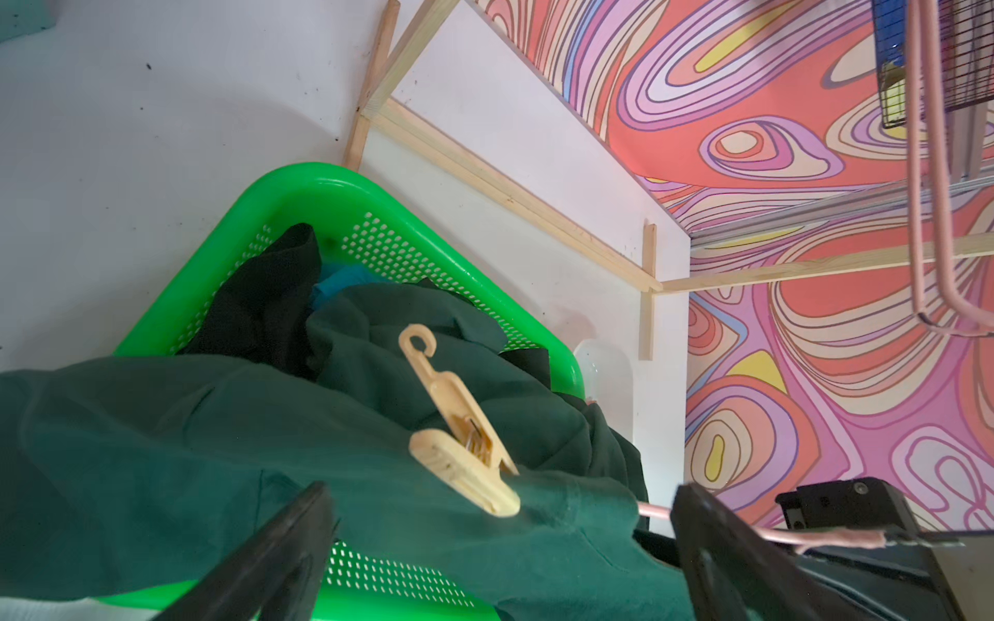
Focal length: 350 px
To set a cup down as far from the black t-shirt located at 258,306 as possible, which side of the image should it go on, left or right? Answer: right
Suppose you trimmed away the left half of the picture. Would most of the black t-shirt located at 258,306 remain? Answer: no
